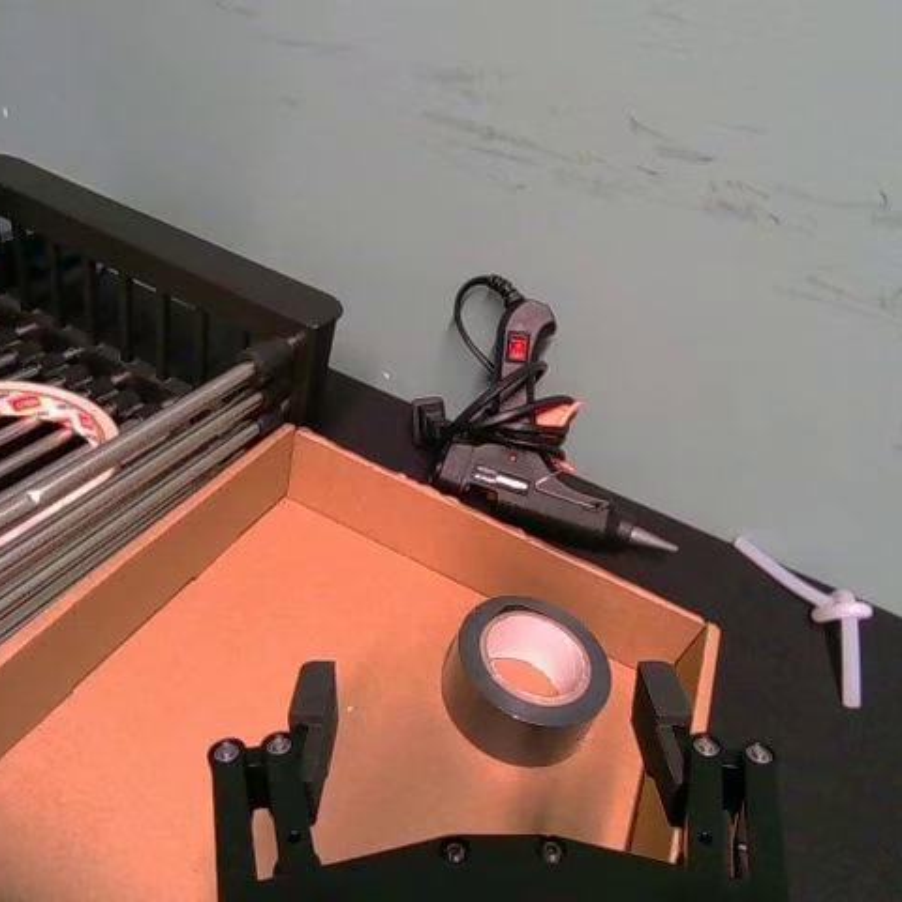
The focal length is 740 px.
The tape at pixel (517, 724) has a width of 2.2 in.
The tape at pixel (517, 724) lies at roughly 9.9 in from the camera.
